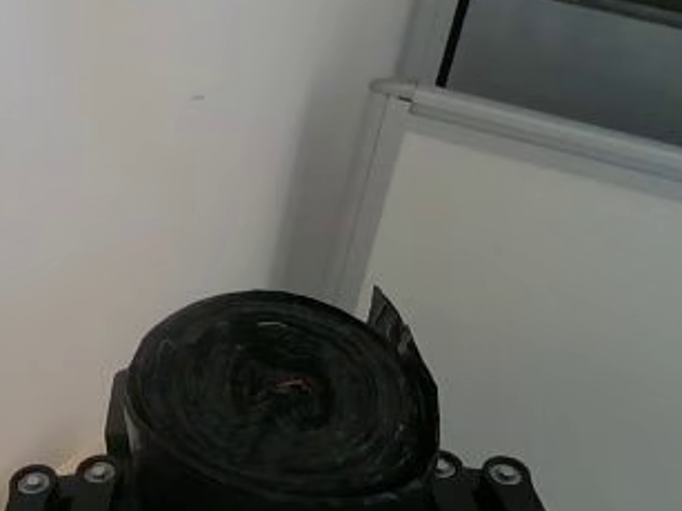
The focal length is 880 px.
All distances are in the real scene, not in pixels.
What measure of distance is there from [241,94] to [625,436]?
47.4 cm

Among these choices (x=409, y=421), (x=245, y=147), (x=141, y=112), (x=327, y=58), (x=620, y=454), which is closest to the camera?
(x=409, y=421)

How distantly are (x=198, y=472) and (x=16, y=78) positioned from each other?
0.763ft

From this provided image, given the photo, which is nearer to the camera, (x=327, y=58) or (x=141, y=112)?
(x=141, y=112)

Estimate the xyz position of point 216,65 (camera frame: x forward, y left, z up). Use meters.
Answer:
(0.486, 0.069, 0.104)

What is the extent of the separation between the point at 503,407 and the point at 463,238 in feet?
0.52

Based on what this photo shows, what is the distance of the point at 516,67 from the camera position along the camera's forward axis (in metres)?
0.91

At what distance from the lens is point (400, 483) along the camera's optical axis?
13.7 centimetres

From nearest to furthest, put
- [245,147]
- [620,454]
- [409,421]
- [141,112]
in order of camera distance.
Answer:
[409,421] → [141,112] → [245,147] → [620,454]

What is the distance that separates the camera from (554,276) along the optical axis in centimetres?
77.1

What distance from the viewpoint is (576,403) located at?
2.592ft

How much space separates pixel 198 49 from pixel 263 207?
213 mm

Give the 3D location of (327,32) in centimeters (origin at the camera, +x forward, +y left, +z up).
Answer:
(64.9, 1.1, 16.0)

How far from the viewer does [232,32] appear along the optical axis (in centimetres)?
48.9

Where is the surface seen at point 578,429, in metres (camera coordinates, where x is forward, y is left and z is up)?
(0.795, -0.209, -0.156)

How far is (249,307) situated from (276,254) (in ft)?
1.90

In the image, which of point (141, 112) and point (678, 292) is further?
point (678, 292)

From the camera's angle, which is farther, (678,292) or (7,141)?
(678,292)

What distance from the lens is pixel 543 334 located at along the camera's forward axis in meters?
0.78

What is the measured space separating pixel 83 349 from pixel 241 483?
335 mm

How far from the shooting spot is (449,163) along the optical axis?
2.521 ft

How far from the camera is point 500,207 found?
76.7cm

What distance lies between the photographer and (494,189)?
764 mm
